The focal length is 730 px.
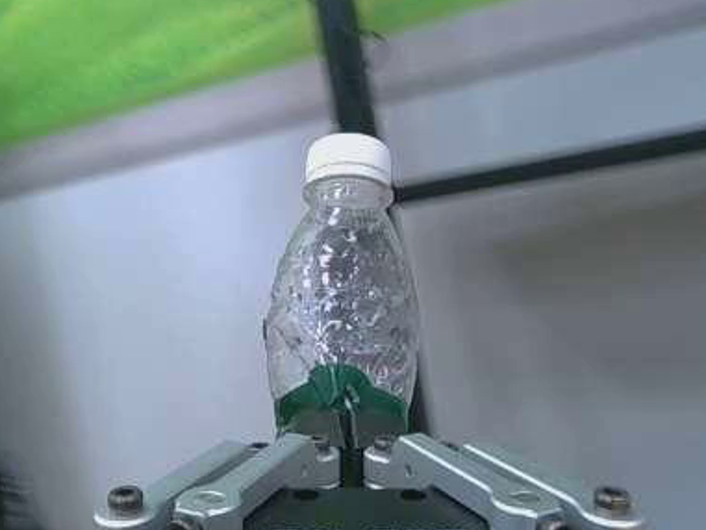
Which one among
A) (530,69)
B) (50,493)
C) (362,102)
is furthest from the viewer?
(50,493)

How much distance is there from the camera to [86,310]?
1.17 m

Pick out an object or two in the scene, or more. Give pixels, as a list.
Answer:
- bottle (351, 299)

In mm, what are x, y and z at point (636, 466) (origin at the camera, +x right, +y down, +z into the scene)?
(335, 239, 884)

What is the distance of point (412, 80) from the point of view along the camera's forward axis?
3.002 ft

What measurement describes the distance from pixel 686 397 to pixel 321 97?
57.3 centimetres

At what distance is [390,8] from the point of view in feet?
2.99

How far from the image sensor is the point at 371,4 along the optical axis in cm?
91.7

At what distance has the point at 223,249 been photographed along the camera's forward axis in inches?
41.45

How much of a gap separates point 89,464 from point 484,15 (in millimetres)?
947

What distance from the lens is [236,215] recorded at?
1.04 m

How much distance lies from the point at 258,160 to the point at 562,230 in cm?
41.6

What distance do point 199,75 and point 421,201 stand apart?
0.53 m

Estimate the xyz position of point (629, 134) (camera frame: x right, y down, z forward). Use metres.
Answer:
(0.307, -0.146, 0.829)

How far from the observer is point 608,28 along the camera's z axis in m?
0.82

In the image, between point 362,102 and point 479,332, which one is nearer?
point 362,102

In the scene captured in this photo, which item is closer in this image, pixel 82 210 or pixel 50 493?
pixel 82 210

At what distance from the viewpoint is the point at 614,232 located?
2.802ft
